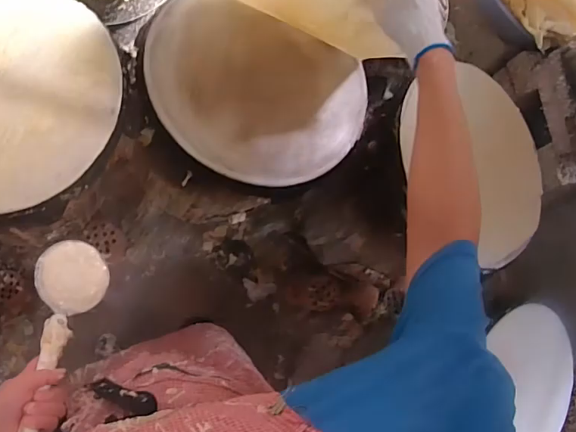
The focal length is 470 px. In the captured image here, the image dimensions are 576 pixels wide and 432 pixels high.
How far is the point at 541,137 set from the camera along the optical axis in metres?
1.173

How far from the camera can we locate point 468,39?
136.3 cm

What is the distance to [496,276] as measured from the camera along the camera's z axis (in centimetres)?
146.3

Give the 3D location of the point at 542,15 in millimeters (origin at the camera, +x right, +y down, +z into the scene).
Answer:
(718, -466, 1011)

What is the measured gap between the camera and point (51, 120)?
23.03 inches

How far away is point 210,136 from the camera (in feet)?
2.180

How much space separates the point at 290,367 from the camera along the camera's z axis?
58.30 inches

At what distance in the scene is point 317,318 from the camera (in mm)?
1450

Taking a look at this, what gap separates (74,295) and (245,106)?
366 mm

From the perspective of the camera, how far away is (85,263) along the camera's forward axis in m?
0.552

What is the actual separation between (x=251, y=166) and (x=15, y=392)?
44.3 centimetres

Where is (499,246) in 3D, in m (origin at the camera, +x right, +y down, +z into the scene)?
(0.418, 0.067, 0.836)

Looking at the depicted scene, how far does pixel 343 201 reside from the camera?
1012 mm

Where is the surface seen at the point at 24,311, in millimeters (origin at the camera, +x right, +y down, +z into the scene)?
(-763, 308, 1213)
